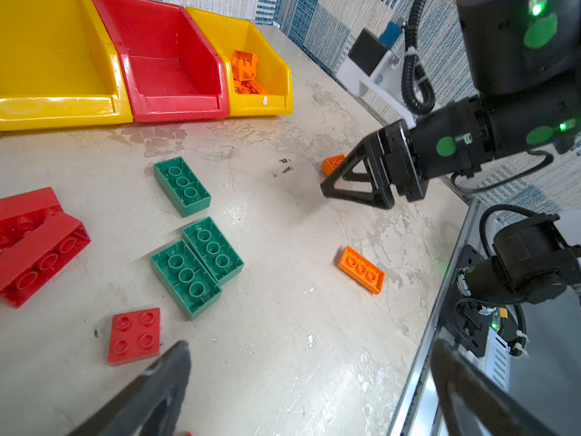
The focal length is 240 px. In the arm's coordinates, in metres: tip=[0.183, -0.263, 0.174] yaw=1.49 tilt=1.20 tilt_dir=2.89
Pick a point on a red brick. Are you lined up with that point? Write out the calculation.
Red brick: at (134, 334)
Spot straight below the gripper: (233, 396)
Gap right in the picture ≈ -0.085 m
Gap up in the picture ≈ 0.033 m
Picture right, in the arm's axes = (cos(yaw), sin(yaw)) = (cos(1.49), sin(1.49)) = (0.081, 0.997)
Picture up, in the arm's axes = (-sin(yaw), cos(yaw)) = (-0.997, 0.081)
Move = gap right * picture right + gap up * picture up = -0.085 * (0.081, 0.997) + 0.033 * (-0.997, 0.081) = (-0.040, -0.082) m
Goal = tip + move = (0.183, -0.263) + (-0.040, -0.082) = (0.143, -0.345) m
Distance to move = sqrt((-0.040)^2 + (-0.082)^2) = 0.091 m
Lined up (within 0.02 m)? 0.091 >= 0.02, so no
